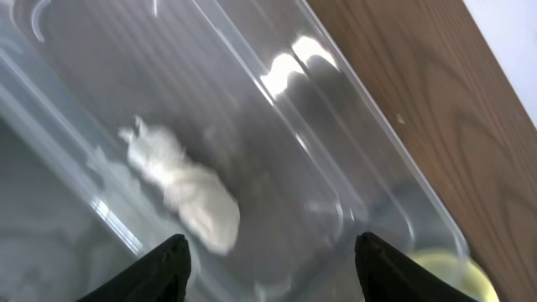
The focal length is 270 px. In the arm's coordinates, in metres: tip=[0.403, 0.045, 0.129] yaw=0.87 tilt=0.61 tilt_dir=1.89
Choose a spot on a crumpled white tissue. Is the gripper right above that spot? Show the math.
Crumpled white tissue: pixel (189, 189)
Spot straight below the gripper: (221, 207)
Gap right in the image ≈ -0.022 m
Gap up in the image ≈ 0.013 m
Image right, in the arm's axes = (cos(yaw), sin(yaw)) = (cos(0.87), sin(0.87)) = (0.645, 0.764)
Image up, in the arm's axes = (-sin(yaw), cos(yaw)) = (-0.764, 0.645)
Move = gap right × image right + gap up × image up = -0.022 × (0.645, 0.764) + 0.013 × (-0.764, 0.645) = (-0.024, -0.008) m
New position = tip + move = (0.403, 0.045) + (-0.024, -0.008) = (0.379, 0.037) m
Length of the move = √((-0.024)² + (-0.008)²) = 0.025 m
Lined up (within 0.02 m)? 0.025 ≥ 0.02, so no
